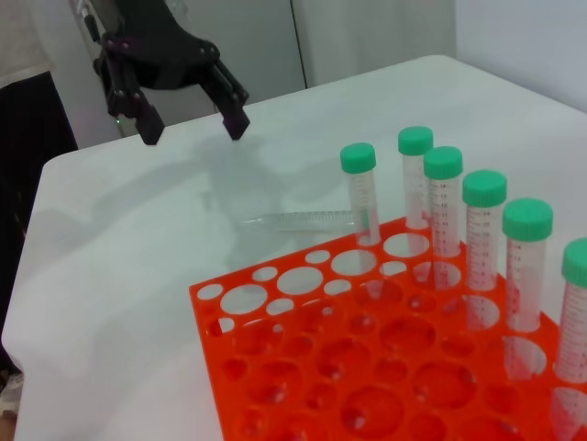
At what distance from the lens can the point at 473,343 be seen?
0.975 ft

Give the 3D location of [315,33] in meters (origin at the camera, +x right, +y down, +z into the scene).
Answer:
(0.052, -0.602, 1.785)

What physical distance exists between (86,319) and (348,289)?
22.1cm

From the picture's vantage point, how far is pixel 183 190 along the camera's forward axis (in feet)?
2.032

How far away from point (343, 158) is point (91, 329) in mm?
247

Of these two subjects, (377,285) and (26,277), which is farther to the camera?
(26,277)

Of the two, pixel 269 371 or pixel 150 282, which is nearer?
pixel 269 371

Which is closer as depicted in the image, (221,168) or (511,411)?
(511,411)

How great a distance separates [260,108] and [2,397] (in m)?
1.140

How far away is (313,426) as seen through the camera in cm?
27.7

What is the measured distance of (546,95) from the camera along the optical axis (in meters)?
0.697

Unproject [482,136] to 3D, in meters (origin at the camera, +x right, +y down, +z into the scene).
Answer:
(0.203, -0.095, 0.619)

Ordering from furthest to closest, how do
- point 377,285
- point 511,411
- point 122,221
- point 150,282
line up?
point 122,221 → point 150,282 → point 377,285 → point 511,411

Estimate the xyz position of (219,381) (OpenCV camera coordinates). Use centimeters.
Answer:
(-4.3, 8.7, 30.3)

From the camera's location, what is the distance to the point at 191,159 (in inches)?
27.07

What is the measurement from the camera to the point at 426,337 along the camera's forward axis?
31.6 centimetres

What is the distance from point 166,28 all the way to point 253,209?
20.6 centimetres

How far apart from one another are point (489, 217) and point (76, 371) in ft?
0.988

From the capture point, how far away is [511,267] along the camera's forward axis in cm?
27.3

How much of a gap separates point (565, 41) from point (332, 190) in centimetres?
32.6

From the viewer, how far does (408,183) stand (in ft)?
1.205

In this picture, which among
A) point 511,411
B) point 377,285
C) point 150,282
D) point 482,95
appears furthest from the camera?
point 482,95

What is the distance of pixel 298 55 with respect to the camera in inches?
82.41
